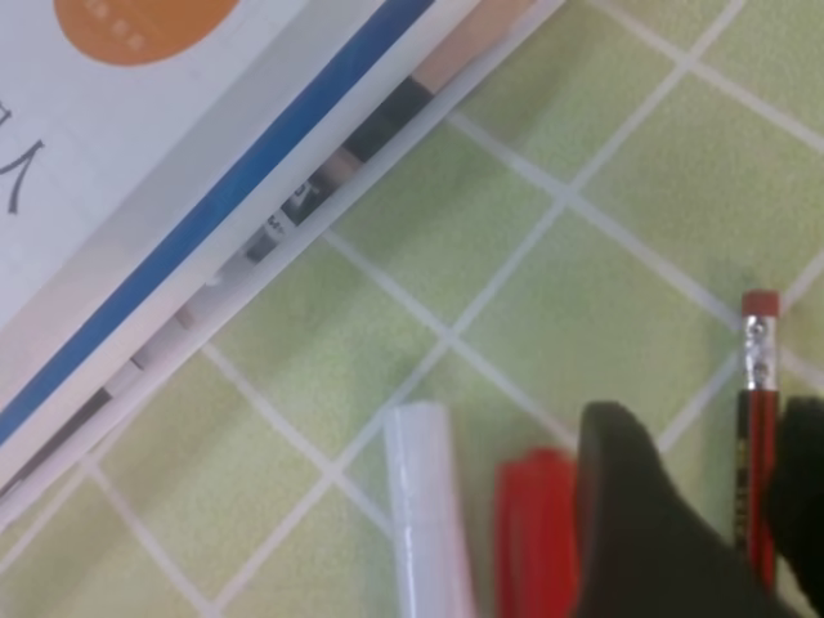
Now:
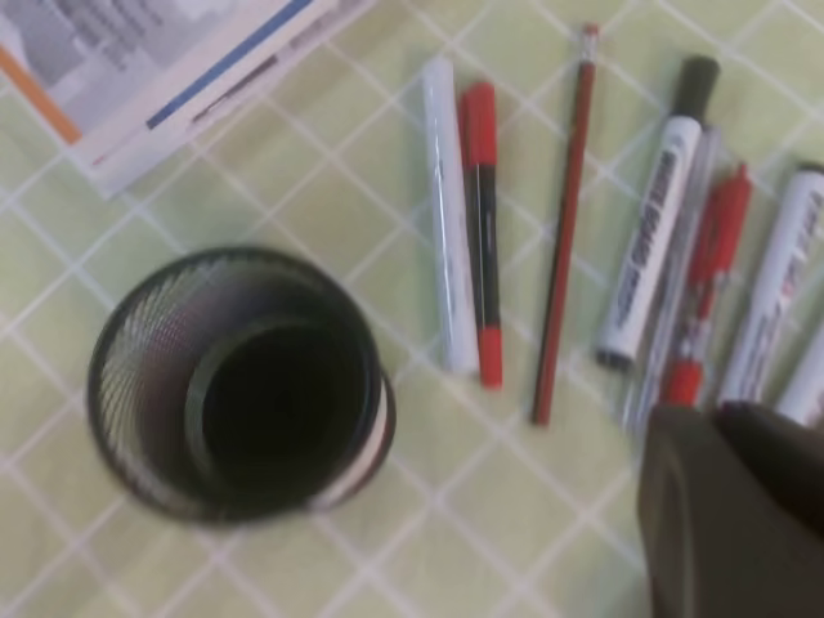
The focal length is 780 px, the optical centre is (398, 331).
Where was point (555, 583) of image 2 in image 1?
out of view
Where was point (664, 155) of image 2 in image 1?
out of view
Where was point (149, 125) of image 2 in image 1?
out of view
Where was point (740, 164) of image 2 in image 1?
out of view
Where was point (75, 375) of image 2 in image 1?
out of view
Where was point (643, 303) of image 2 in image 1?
out of view
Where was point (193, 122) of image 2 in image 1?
out of view
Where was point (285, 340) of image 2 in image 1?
out of view
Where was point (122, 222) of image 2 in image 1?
out of view
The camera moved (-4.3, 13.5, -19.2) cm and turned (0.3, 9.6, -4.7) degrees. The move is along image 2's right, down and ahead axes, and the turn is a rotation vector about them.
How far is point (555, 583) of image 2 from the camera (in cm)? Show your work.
In image 1: out of view, so can't triangulate
Depth by eye ≈ 30.9 cm
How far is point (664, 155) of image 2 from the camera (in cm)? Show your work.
In image 1: out of view, so can't triangulate
Depth by eye ≈ 33.0 cm
